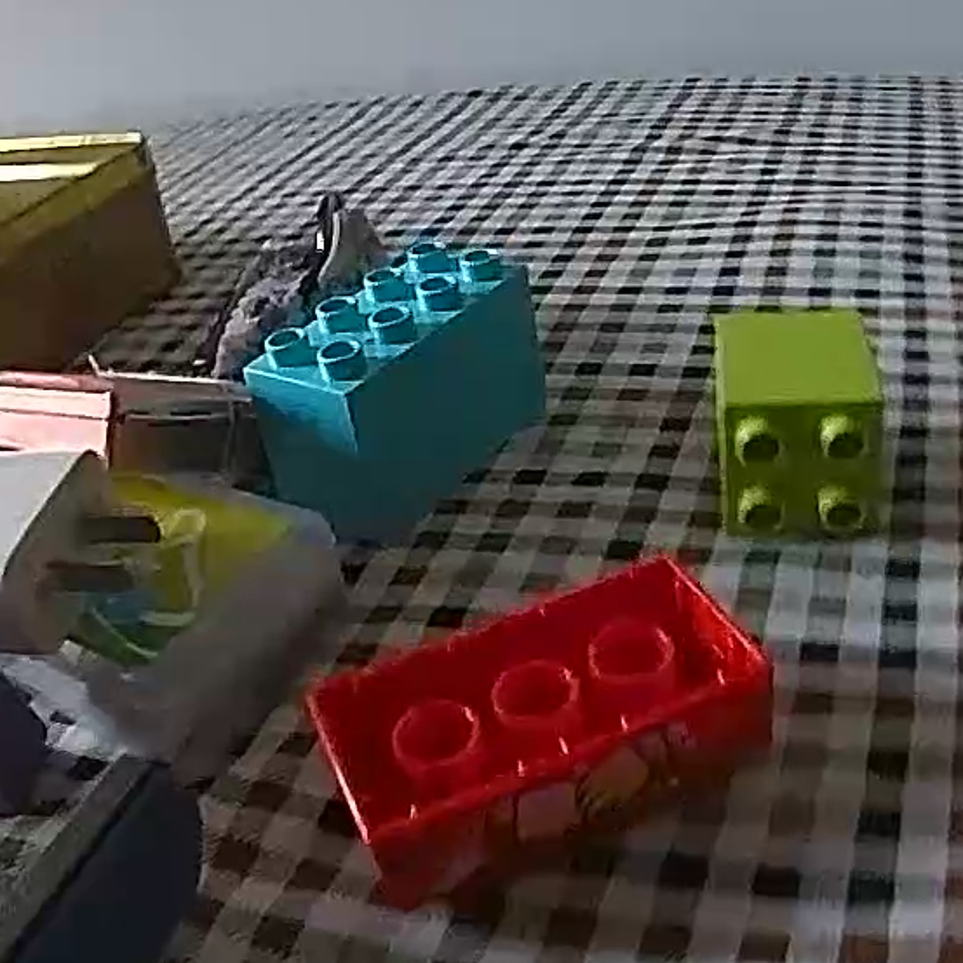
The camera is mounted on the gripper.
**Question:** How far back from the lens is the red brick near (x=544, y=732)?
**Answer:** 14.1 cm

**Question:** Measured side to side, is the red brick near (x=544, y=732) larger than 1 cm? (yes/no)
**Answer:** yes

**Question:** How long is the red brick near (x=544, y=732) in actual size?
**Answer:** 6.1 cm

